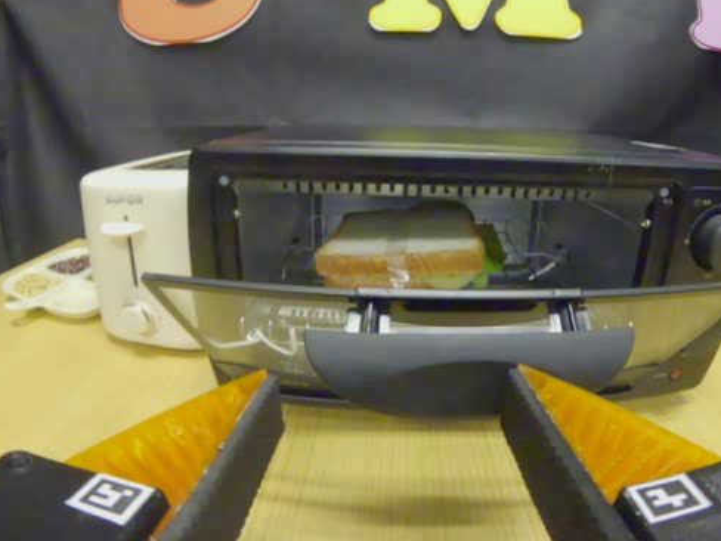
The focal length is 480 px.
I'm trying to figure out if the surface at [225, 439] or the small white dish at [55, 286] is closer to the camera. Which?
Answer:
That would be the surface at [225, 439].
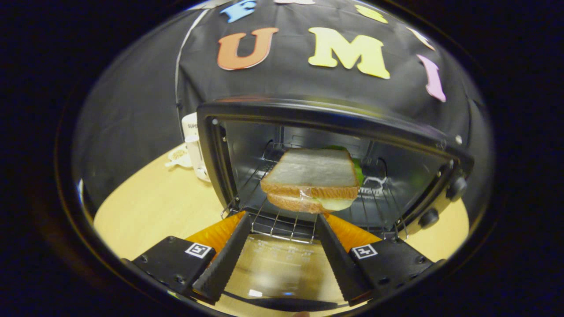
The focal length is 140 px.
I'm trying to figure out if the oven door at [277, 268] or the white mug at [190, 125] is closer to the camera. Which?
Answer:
That would be the oven door.
